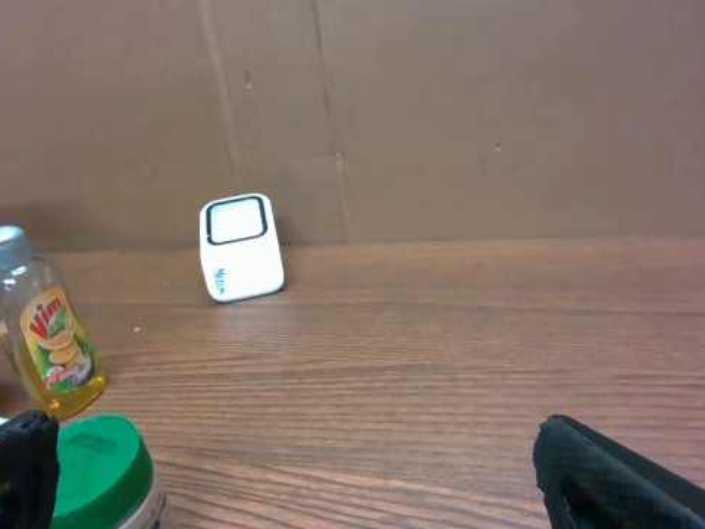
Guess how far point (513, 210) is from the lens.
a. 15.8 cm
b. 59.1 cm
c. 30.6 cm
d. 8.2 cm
b
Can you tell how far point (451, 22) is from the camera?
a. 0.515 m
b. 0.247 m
a
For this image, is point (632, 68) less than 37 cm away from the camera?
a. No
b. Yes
a
